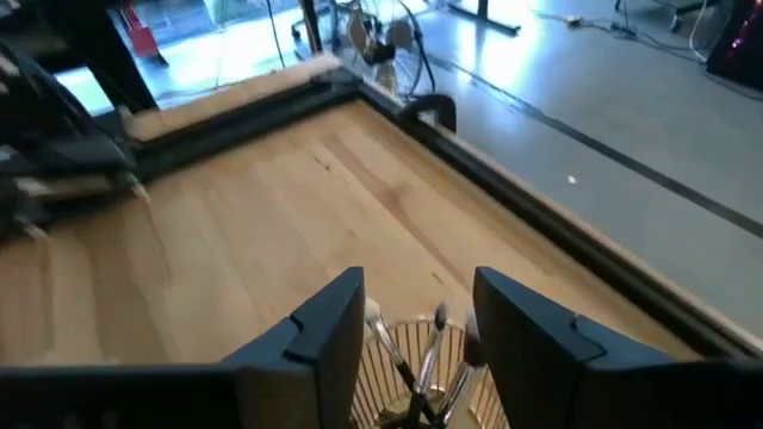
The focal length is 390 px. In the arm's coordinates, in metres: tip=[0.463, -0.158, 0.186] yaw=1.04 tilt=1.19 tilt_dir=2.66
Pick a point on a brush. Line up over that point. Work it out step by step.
Brush: at (472, 364)
Where the gripper would land: (438, 415)
Gap right in the picture ≈ 0.018 m
Gap up in the picture ≈ 0.017 m
Picture right, in the arm's axes = (cos(yaw), sin(yaw)) = (cos(1.04), sin(1.04)) = (0.506, 0.862)
Picture up, in the arm's axes = (-sin(yaw), cos(yaw)) = (-0.862, 0.506)
Move = gap right × picture right + gap up × picture up = 0.018 × (0.506, 0.862) + 0.017 × (-0.862, 0.506) = (-0.006, 0.024) m
New position = tip + move = (0.463, -0.158) + (-0.006, 0.024) = (0.457, -0.134) m
Length of the move = √((-0.006)² + 0.024²) = 0.025 m
Lined up before the move (within 0.02 m)? 0.025 ≥ 0.02, so no
